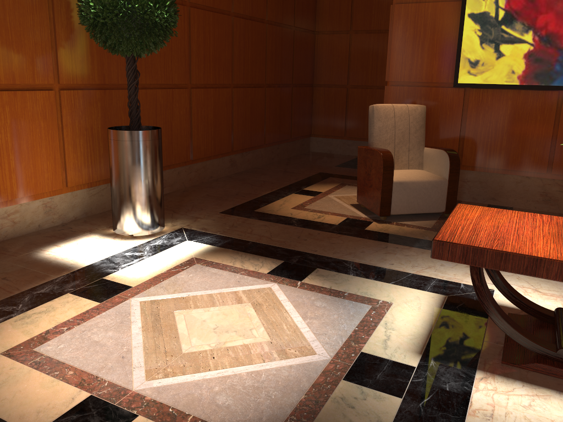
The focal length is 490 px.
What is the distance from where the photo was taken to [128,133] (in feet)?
11.4

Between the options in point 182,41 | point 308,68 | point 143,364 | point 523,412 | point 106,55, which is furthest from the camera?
point 308,68

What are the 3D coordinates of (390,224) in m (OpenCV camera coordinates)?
(0.92, 0.28, 4.10)

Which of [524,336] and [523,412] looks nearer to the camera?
[523,412]

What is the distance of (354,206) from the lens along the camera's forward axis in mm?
4648

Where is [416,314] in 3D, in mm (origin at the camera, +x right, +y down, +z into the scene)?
(700, 639, 2527)

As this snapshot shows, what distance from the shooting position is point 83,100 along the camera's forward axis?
3879 millimetres

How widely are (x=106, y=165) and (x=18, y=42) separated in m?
1.20

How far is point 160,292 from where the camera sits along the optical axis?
2.71 metres

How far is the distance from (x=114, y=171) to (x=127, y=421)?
87.0 inches

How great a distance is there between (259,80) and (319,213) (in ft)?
8.42

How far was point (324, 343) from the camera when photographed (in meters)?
2.23

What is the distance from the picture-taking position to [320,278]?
2956 mm

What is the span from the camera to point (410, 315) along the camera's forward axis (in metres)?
2.52

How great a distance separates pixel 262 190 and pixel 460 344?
3.19 metres

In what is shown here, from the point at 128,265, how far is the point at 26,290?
60 cm

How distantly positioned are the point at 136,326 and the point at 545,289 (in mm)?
2313

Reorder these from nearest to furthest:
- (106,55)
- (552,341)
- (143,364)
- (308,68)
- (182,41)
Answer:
(143,364) < (552,341) < (106,55) < (182,41) < (308,68)

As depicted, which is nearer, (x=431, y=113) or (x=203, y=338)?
(x=203, y=338)

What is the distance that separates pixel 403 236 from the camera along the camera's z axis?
3786mm

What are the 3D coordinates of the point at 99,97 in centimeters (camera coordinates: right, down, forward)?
(-150, -78, 402)

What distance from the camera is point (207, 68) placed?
5.25 m
